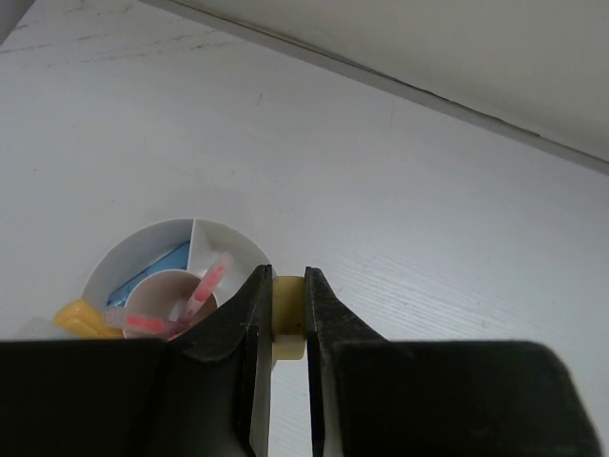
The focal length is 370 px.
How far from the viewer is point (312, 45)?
44.8cm

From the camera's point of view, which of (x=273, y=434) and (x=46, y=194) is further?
(x=46, y=194)

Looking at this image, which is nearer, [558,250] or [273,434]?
[273,434]

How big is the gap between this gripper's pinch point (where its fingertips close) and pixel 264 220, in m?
0.232

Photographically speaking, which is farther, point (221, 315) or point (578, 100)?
point (578, 100)

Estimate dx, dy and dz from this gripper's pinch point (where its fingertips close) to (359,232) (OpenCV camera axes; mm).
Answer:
(59, -17, 229)

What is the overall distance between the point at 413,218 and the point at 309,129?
0.146 metres

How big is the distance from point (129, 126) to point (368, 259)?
0.289 metres

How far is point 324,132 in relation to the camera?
0.406 meters

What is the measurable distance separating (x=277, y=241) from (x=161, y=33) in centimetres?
28.3

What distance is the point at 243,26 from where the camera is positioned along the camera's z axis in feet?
1.467

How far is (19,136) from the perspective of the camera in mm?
387

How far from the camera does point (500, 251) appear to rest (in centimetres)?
38.1

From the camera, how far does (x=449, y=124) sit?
41.7 centimetres

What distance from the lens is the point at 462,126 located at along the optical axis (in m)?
0.416

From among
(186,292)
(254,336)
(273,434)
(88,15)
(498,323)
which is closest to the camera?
(254,336)

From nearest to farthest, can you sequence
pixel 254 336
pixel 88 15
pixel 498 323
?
pixel 254 336 → pixel 498 323 → pixel 88 15

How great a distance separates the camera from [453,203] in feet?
1.286

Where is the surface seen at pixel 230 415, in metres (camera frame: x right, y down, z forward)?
(-0.013, 0.030, 0.062)

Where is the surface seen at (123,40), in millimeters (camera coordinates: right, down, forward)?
(-212, -222, 424)

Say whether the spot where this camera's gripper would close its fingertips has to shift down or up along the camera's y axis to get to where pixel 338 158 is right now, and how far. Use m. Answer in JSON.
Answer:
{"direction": "up", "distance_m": 0.097}

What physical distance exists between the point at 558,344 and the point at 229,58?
1.506 feet

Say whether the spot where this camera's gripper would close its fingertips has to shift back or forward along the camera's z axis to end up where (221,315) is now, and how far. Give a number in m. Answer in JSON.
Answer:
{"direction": "back", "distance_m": 0.056}

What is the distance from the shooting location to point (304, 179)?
0.390 metres

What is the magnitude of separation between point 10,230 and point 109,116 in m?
0.151

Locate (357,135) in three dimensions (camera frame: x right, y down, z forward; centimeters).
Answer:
(5.5, -10.7, 40.7)

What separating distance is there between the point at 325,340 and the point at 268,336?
4.0cm
